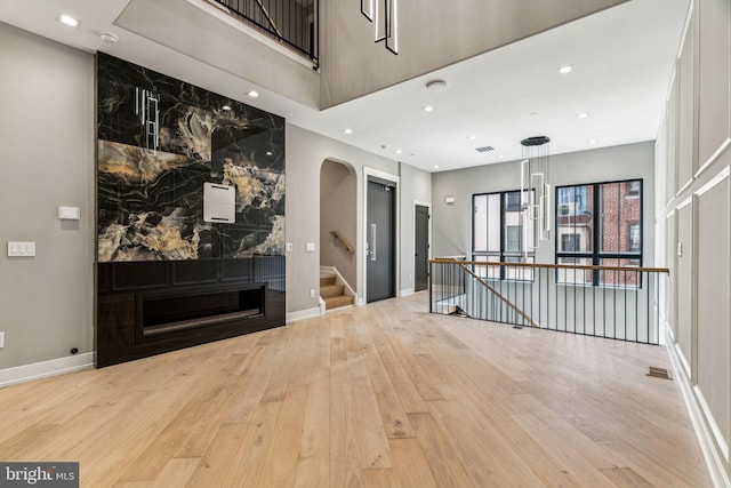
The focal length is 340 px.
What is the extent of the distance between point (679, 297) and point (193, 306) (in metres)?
5.29

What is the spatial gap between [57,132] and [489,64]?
4.32 meters

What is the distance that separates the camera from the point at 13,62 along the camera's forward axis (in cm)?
298

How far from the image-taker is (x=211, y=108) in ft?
14.0

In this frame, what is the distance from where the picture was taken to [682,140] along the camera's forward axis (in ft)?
9.94

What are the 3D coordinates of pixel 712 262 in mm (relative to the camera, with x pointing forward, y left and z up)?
(1969, -2031, -107)

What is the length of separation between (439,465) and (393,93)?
3.94 meters

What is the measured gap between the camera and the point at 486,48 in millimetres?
3297

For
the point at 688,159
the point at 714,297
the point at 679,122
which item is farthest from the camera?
the point at 679,122

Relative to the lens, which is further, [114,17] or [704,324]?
[114,17]

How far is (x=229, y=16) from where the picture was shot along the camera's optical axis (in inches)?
146

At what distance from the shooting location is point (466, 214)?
8.55 meters

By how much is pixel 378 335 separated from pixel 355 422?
7.39 ft

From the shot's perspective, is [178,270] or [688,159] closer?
[688,159]

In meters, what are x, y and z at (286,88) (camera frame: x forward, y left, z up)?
(4.36, 1.03, 2.02)

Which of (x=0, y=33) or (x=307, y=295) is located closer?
(x=0, y=33)

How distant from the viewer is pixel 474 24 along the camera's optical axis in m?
3.37

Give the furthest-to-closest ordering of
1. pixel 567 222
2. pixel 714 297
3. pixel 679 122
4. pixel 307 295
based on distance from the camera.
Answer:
1. pixel 567 222
2. pixel 307 295
3. pixel 679 122
4. pixel 714 297

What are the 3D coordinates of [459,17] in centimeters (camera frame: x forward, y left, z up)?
(349, -98, 235)

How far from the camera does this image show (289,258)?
5.34 meters

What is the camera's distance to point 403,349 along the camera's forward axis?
3.91 meters

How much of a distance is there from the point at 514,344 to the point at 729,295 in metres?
2.63

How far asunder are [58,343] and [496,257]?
7945mm
